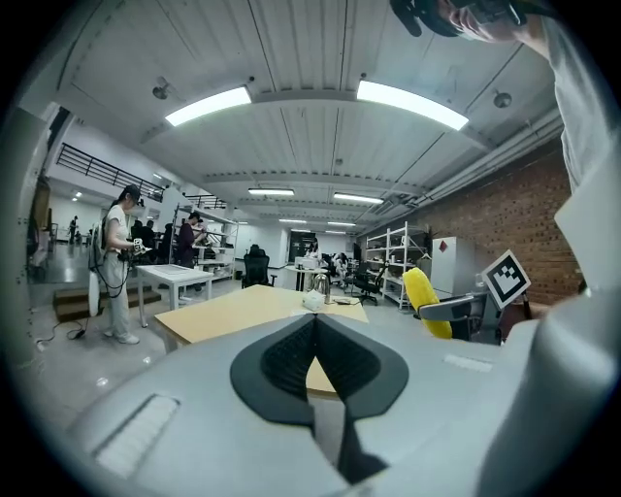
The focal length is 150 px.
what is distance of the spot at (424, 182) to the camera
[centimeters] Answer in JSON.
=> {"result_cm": 261}
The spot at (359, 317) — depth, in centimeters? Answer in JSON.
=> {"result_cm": 81}
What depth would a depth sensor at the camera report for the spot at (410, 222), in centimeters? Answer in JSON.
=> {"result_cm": 360}
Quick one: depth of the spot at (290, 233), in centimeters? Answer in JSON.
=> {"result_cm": 576}
